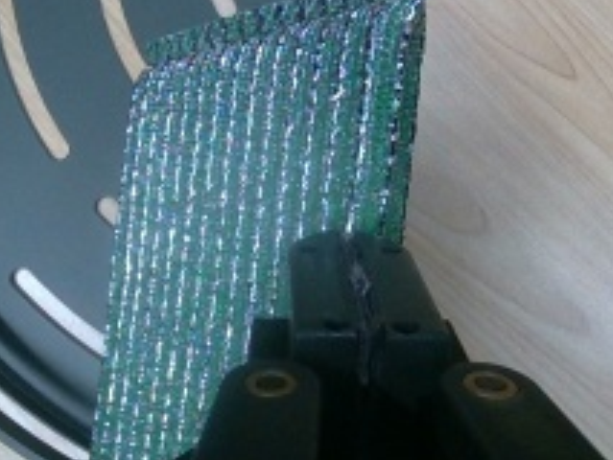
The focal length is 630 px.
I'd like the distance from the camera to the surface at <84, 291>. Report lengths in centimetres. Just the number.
22.2
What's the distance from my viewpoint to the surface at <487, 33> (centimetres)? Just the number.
23.5
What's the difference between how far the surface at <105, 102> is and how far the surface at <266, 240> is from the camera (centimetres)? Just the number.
8.4
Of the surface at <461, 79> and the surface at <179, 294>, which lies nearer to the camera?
surface at <179, 294>
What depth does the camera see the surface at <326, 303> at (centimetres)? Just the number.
8.9
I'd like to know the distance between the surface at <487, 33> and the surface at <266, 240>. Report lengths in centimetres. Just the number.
13.9
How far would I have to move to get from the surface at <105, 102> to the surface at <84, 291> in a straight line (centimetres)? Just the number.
7.0
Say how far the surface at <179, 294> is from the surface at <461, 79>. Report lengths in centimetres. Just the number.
13.4
